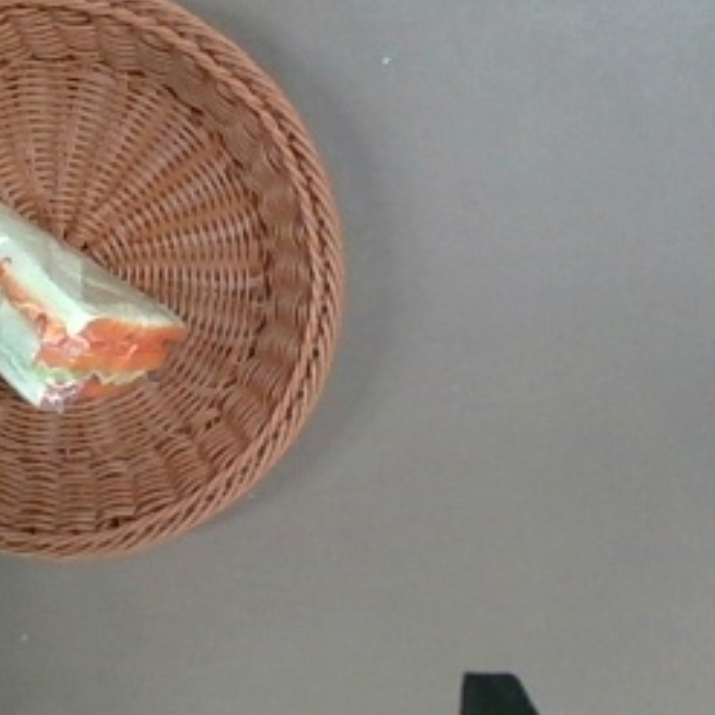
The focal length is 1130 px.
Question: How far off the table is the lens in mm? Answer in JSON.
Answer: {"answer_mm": 602}

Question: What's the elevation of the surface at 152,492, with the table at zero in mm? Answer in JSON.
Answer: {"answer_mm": 39}

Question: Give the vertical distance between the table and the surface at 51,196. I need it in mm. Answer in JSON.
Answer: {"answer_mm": 21}

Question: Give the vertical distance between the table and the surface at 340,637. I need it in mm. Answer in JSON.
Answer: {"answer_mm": 0}

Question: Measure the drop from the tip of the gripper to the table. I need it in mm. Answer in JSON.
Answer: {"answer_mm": 453}

